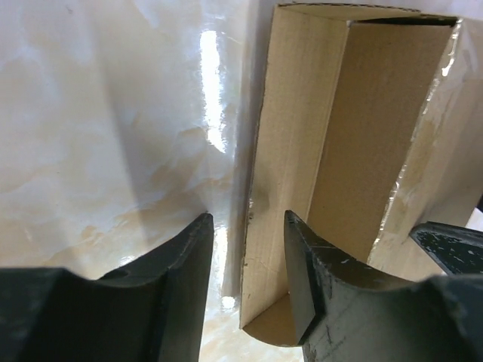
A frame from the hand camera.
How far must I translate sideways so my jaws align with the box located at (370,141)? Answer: Right by 57 mm.
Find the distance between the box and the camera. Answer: Roughly 137 mm.
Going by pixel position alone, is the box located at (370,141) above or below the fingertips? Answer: Above.
